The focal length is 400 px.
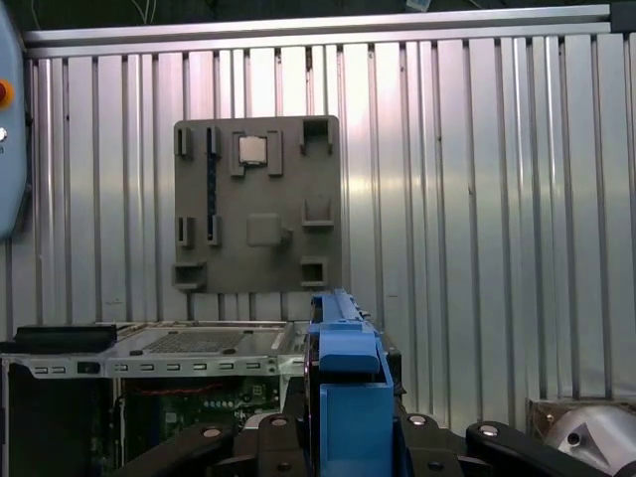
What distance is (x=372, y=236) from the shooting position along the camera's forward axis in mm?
495

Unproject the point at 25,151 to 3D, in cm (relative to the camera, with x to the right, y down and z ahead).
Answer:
(-35.8, -11.3, 48.1)

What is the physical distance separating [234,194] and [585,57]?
1.560 ft

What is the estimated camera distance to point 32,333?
0.358 meters

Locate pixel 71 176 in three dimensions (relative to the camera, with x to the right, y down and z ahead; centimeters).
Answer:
(-31.8, -8.7, 50.8)

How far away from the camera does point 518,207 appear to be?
0.491 metres

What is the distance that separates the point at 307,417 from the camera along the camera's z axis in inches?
4.87

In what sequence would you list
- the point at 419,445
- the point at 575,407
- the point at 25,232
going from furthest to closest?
the point at 25,232 > the point at 575,407 > the point at 419,445

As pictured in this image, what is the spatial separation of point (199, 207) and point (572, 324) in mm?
487

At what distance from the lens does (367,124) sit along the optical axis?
499 millimetres

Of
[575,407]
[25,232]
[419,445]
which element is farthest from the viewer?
[25,232]

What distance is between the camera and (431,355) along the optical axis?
0.490m

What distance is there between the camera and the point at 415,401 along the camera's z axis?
0.490 meters

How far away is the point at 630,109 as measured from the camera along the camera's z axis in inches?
19.27

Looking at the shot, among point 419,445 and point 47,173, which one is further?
point 47,173

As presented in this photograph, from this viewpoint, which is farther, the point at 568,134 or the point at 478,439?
the point at 568,134

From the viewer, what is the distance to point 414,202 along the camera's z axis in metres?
0.494

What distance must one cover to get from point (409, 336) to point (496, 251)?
0.495 feet

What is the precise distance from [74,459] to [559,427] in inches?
22.30

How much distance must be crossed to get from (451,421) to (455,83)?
0.424m

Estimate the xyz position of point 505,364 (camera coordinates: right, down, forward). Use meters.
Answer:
(0.236, 0.151, 0.486)

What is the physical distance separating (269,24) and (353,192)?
0.243 meters

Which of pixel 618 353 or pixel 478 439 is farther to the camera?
pixel 618 353
